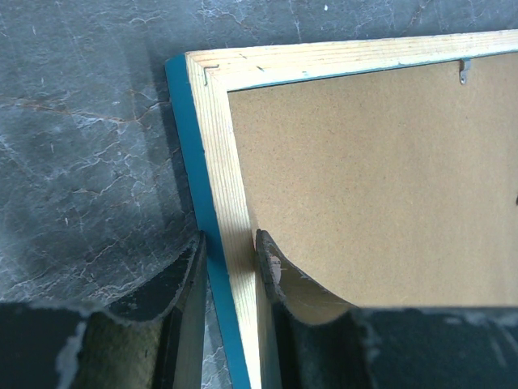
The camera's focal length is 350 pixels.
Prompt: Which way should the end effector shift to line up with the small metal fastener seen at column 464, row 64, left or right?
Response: right

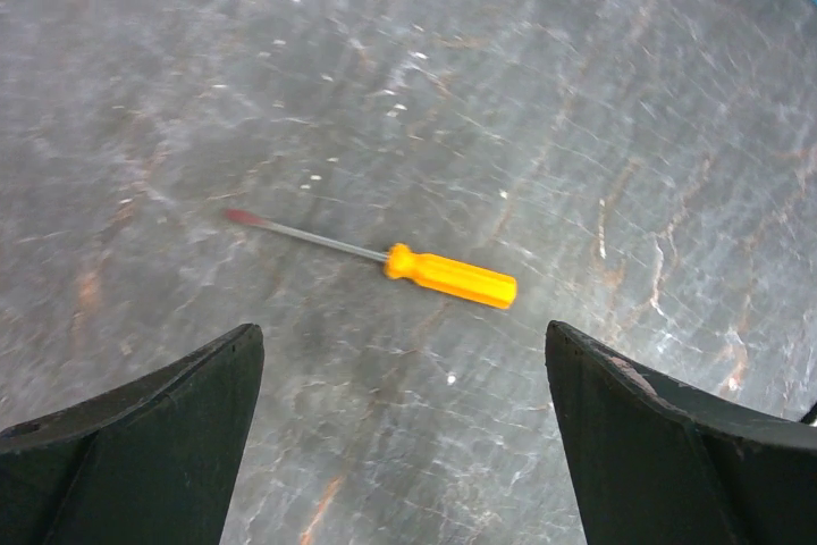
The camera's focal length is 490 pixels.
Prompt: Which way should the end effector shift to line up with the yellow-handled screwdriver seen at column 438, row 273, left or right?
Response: right

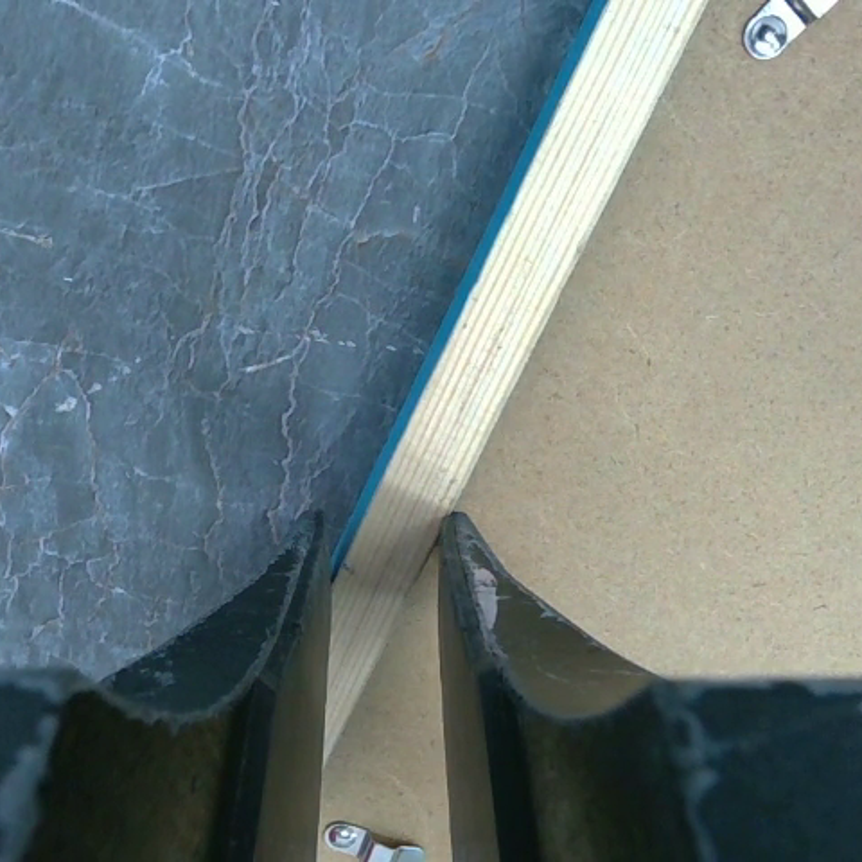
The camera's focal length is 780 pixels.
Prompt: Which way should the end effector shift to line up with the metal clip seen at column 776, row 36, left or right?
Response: right

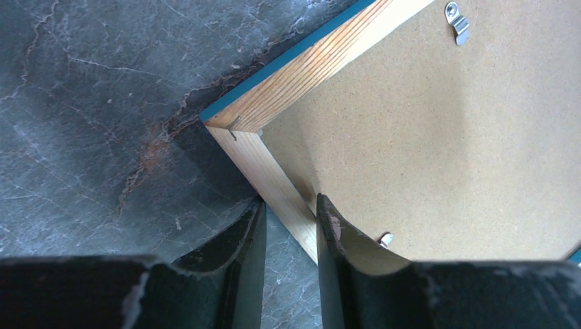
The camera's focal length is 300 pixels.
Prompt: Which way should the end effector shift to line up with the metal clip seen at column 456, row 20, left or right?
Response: right

